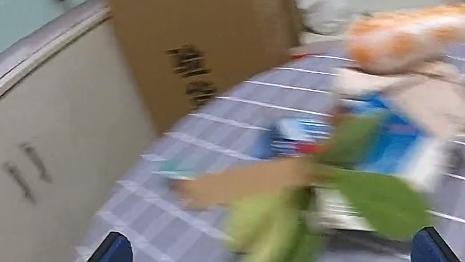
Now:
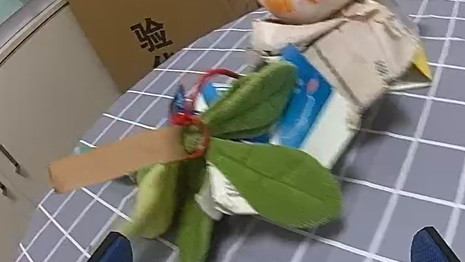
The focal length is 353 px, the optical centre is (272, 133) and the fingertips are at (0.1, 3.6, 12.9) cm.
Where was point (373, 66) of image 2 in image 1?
[446, 118]
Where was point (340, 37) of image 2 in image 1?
[416, 91]
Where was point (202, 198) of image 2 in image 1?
[309, 216]
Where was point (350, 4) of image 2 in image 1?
[421, 62]
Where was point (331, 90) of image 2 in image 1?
[421, 135]
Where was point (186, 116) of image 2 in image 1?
[311, 147]
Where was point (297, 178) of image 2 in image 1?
[397, 203]
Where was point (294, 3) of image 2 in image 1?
[380, 56]
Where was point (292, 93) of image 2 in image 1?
[379, 134]
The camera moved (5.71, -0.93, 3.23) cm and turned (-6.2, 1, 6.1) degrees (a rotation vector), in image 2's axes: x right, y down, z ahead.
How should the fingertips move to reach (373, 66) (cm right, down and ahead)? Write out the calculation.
Same point in image 1: (446, 118)
Lens distortion: too large to triangulate
Estimated depth ~ 18.2 cm
Right of the camera ~ 5.5 cm
Down from the camera ~ -3.6 cm
From the fingertips = (right, down, depth) - fingertips = (5.5, -3.6, 18.2) - (0.1, 3.6, 12.9) = (5.4, -7.2, 5.3) cm
If I closed now, would that point be between the fingertips? no
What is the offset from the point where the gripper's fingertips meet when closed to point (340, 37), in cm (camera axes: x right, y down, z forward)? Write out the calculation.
Same point in image 1: (416, 91)
Lens distortion: too large to triangulate
Estimated depth ~ 22.0 cm
Right of the camera ~ 4.4 cm
Down from the camera ~ -6.2 cm
From the fingertips = (right, down, depth) - fingertips = (4.4, -6.2, 22.0) - (0.1, 3.6, 12.9) = (4.3, -9.8, 9.1) cm
If I closed now, would that point be between the fingertips? no
